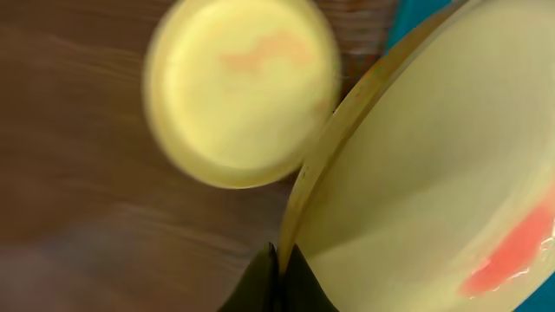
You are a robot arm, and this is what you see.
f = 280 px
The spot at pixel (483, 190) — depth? 12.8 centimeters.
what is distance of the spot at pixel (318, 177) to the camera 8.8 centimeters.
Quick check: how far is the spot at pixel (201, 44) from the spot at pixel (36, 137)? 26.5 centimeters.
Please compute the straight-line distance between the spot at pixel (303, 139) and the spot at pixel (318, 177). 15.9 centimeters.
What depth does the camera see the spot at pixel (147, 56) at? 29.9 centimeters.
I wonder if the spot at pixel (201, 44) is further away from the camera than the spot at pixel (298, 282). Yep.
